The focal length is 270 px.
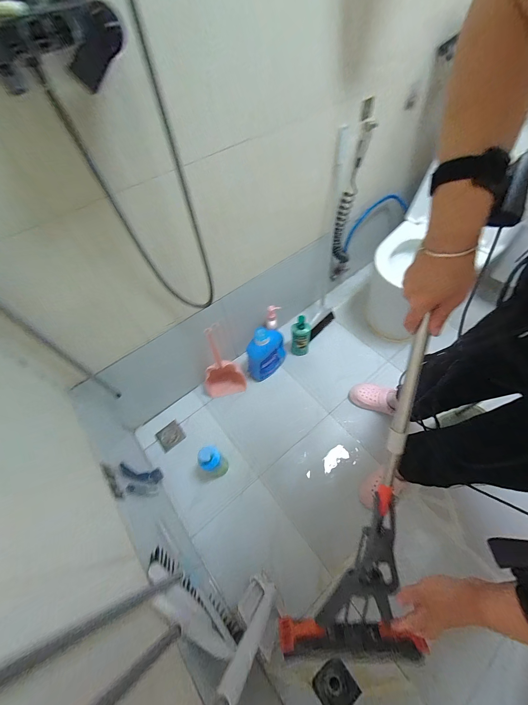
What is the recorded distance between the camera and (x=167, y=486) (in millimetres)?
1062

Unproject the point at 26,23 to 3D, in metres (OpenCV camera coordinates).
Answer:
(-0.291, -0.403, 0.326)

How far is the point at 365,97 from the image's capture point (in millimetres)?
902

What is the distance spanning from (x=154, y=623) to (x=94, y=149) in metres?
0.869

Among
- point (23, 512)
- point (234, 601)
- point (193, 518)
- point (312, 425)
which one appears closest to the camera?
point (23, 512)

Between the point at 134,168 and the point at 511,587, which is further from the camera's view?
the point at 134,168

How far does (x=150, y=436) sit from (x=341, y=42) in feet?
5.010

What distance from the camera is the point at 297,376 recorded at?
1310mm

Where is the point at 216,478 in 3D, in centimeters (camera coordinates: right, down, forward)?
(-19.6, 52.3, 110.8)

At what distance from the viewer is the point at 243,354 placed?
1.379 metres

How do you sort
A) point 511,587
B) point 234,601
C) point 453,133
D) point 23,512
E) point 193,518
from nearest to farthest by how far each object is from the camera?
1. point 453,133
2. point 511,587
3. point 23,512
4. point 234,601
5. point 193,518

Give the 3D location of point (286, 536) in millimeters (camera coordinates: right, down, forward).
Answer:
(86, 719, 1038)

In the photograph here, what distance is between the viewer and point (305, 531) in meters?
1.021

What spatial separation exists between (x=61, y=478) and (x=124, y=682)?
0.683 metres

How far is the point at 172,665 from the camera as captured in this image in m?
0.432

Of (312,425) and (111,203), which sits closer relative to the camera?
(111,203)

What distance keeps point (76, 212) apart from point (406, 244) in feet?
4.052

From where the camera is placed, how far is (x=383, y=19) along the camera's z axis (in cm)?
76.9

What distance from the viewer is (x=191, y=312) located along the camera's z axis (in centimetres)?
98.7

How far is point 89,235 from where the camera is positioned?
2.062 ft

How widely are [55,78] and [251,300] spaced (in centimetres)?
89.1

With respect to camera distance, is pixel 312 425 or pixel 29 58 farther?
pixel 312 425

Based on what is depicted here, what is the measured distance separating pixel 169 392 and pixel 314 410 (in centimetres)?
66.8
